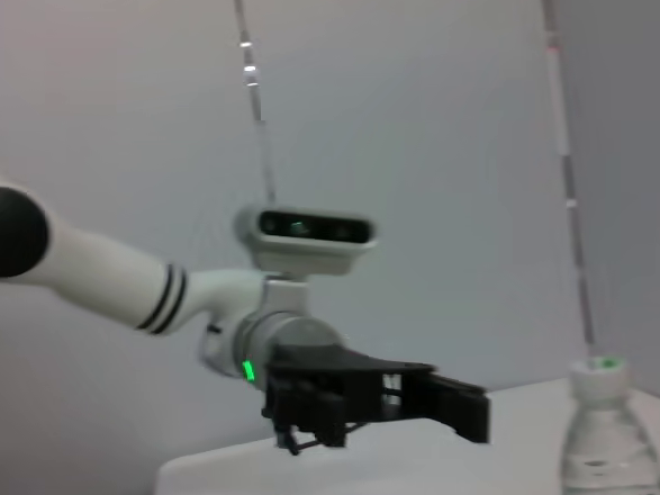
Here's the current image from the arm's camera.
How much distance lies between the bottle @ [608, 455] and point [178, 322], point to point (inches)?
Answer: 12.2
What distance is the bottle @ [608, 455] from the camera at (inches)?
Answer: 15.6
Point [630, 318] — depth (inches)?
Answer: 33.9
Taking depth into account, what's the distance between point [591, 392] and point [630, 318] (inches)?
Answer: 20.6
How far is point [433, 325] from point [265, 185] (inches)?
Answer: 11.6
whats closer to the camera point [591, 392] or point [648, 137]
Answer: point [591, 392]
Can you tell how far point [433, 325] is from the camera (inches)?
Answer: 36.2
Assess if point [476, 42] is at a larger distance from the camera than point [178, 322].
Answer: Yes.
